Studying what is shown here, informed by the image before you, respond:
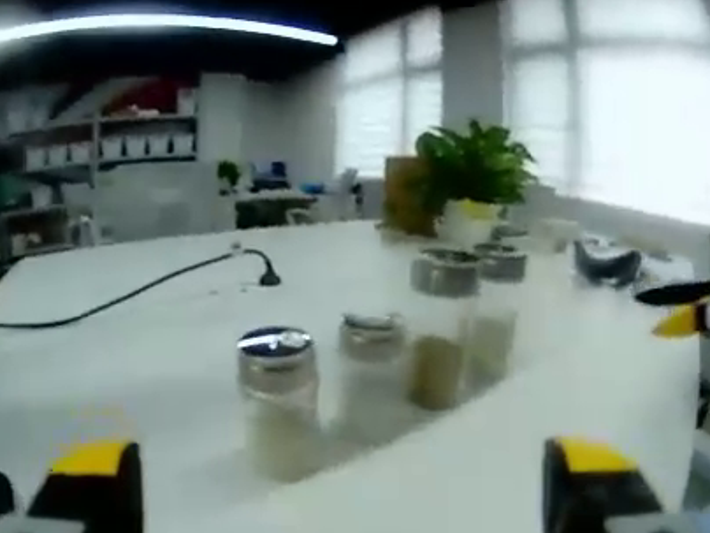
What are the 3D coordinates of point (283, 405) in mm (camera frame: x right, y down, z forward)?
(-38, 75, 186)

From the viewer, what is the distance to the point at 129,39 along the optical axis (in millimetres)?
3567

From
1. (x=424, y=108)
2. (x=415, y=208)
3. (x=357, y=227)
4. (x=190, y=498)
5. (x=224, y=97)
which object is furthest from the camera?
(x=224, y=97)

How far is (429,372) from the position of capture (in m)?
0.275

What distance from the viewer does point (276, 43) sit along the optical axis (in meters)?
4.446

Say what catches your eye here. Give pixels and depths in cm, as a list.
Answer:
- white table [123, 377]: 28.5 cm

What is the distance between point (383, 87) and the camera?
142.78 inches

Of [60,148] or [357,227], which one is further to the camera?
[60,148]

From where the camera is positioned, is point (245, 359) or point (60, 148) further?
point (60, 148)

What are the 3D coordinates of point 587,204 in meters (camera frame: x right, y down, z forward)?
(1.553, -0.426, 2.072)

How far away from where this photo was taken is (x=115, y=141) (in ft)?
12.793

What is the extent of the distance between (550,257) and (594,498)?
1.055 metres

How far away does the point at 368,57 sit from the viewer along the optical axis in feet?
12.314

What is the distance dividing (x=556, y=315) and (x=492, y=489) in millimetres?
394

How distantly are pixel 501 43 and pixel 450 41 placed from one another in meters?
0.549

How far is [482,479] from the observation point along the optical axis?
0.659ft

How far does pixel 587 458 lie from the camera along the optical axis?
8.3 cm

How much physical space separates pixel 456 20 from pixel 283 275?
3.181 meters
